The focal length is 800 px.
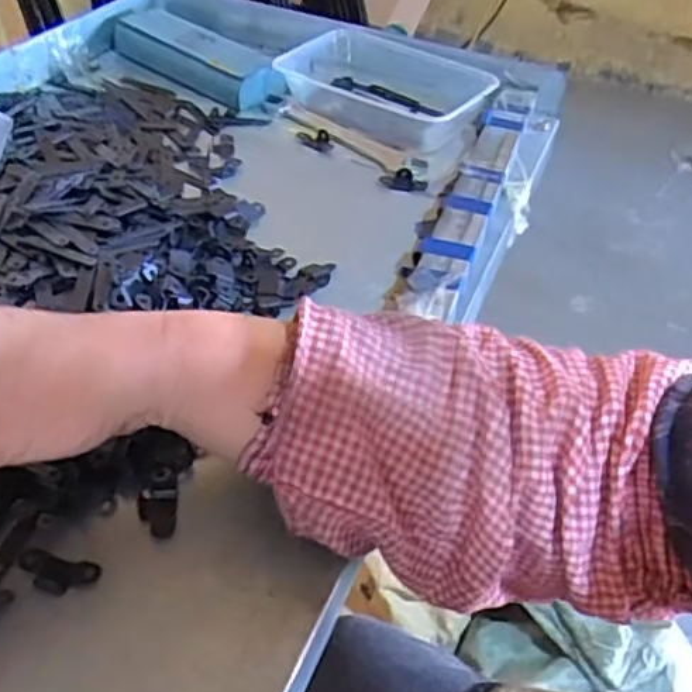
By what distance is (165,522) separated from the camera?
349 millimetres

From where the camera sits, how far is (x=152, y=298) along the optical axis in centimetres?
43.4

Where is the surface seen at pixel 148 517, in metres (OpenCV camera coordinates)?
(-0.087, 0.075, 0.351)

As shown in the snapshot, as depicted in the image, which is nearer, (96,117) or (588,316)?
(96,117)

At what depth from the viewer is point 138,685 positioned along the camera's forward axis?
0.30 m

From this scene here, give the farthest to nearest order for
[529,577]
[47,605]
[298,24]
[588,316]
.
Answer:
[588,316] → [298,24] → [529,577] → [47,605]

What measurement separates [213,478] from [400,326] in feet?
0.37

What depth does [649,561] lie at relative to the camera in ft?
1.10

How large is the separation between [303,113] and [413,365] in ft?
1.21

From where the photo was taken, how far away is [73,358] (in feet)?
0.94

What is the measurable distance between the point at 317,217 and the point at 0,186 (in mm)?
204

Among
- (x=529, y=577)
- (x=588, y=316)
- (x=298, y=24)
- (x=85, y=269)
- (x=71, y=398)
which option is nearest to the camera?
(x=71, y=398)

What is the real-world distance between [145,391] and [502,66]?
0.49 m

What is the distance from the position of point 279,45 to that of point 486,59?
0.671ft

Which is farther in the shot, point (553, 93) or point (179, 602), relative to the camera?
point (553, 93)

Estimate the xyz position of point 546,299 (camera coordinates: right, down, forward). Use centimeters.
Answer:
(45.8, -10.7, 182.9)

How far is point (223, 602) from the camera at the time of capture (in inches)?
12.84

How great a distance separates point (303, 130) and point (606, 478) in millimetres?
392

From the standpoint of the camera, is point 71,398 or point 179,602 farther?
point 179,602

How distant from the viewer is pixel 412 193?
1.882ft

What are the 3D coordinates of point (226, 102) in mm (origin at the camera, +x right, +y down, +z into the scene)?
(-97, -197, 643)

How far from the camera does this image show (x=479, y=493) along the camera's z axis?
1.068 ft

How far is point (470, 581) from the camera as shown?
0.34 metres
